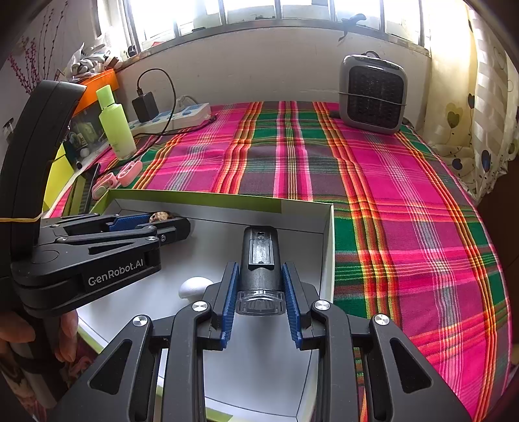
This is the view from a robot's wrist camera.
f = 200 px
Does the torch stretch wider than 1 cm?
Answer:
Yes.
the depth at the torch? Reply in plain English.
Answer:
Roughly 11 cm from the viewpoint.
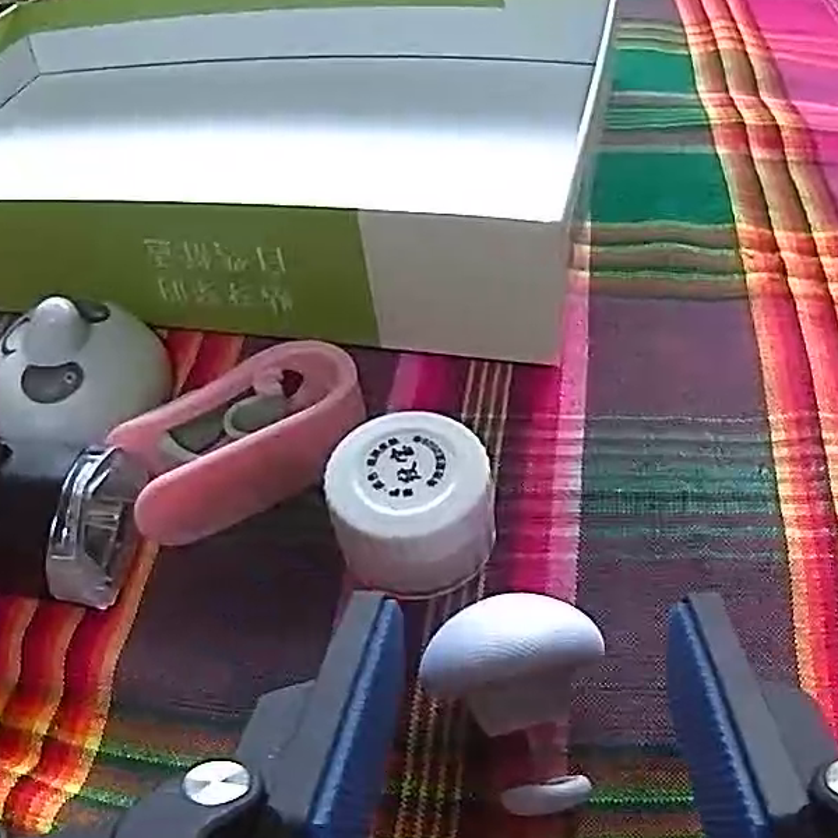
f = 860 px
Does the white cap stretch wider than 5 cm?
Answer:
No.
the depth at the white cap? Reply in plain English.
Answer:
Roughly 13 cm from the viewpoint.
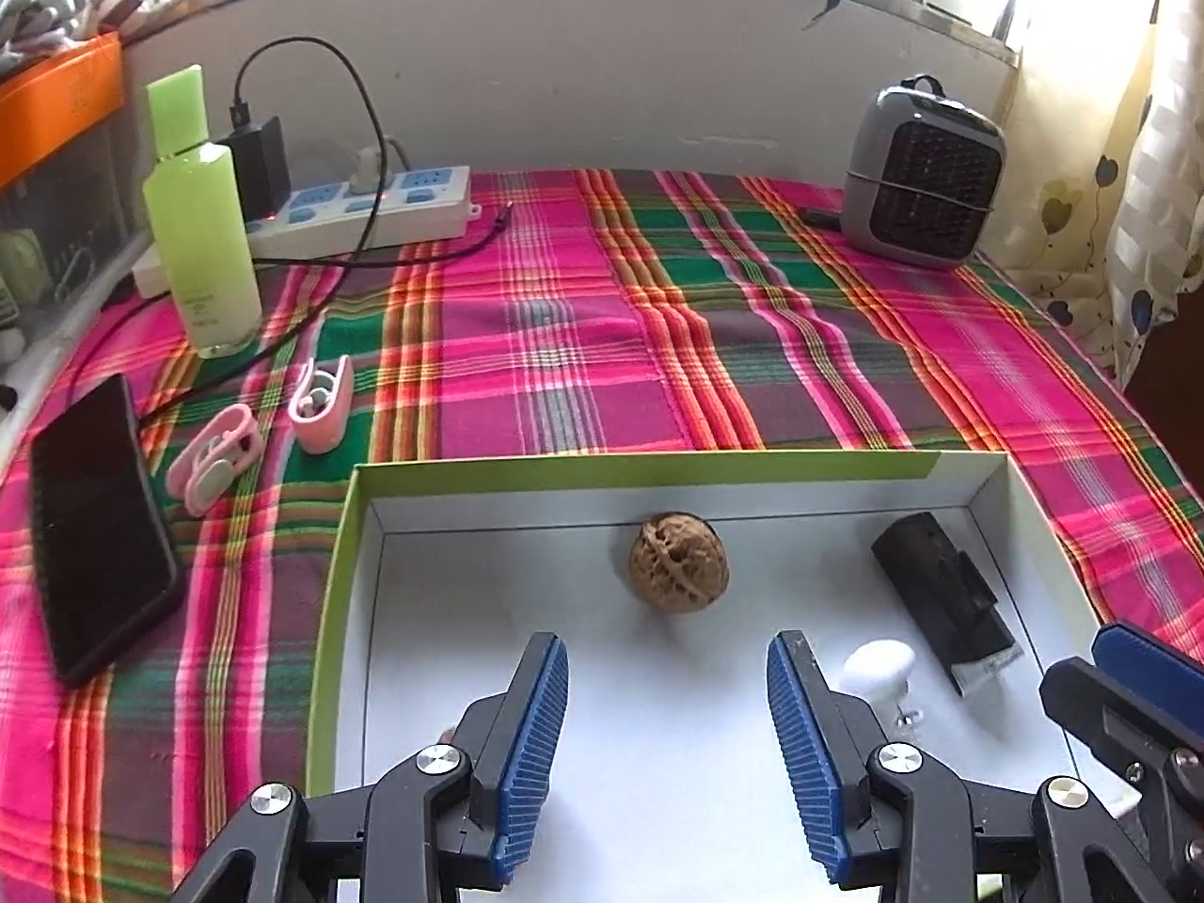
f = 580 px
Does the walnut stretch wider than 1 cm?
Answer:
Yes.
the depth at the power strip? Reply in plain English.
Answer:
Roughly 30 cm from the viewpoint.
